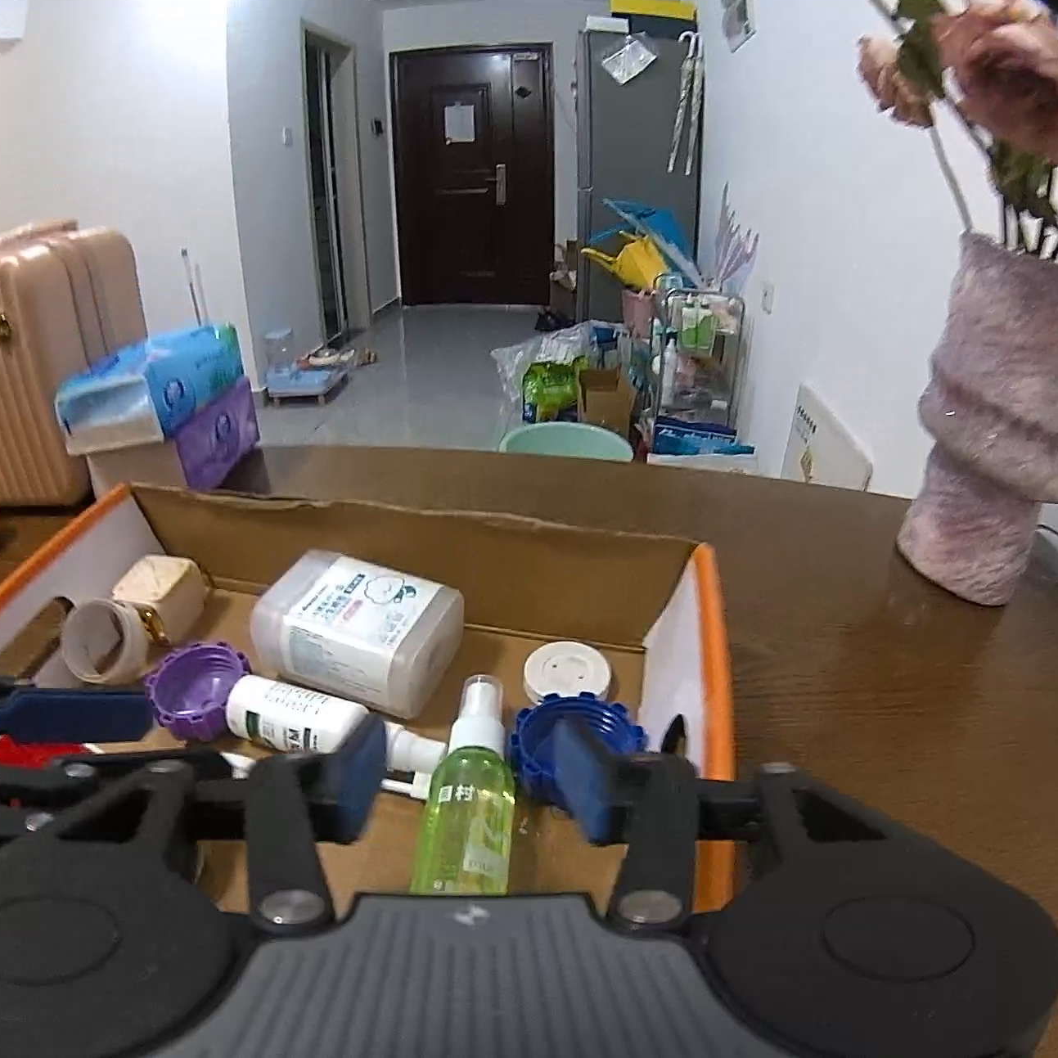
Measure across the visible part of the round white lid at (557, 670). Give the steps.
True size ≈ 4.1 cm
Opposite edges: (523, 673), (611, 667)
Size in the image = √((611 − 523)² + (673 − 667)²) = 88 px
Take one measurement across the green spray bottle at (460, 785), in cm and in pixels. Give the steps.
True size ≈ 3.1 cm
Opposite edges: (430, 782), (515, 791)
Size in the image = √((515 − 430)² + (791 − 782)²) = 85 px
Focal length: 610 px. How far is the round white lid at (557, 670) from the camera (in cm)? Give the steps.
Depth = focal length × true size ÷ size in the image = 610 × 4.1 ÷ 88 = 28.4 cm
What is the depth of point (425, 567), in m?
0.297
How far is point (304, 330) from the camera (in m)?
3.031
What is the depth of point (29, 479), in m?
0.419
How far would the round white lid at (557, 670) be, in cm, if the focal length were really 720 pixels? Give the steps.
Depth = focal length × true size ÷ size in the image = 720 × 4.1 ÷ 88 = 33.5 cm
